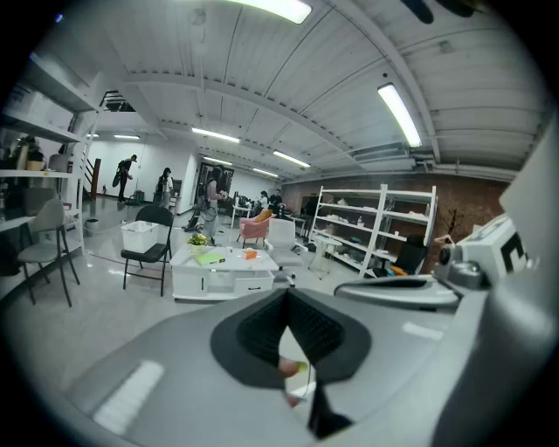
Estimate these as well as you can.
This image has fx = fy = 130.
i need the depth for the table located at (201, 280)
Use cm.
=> 98.7
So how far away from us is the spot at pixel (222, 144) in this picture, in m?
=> 4.139
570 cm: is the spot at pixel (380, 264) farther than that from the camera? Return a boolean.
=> false
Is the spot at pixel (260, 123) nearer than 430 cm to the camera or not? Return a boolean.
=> true
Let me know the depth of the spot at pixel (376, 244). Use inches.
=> 107.9
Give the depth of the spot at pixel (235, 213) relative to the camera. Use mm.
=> 4495
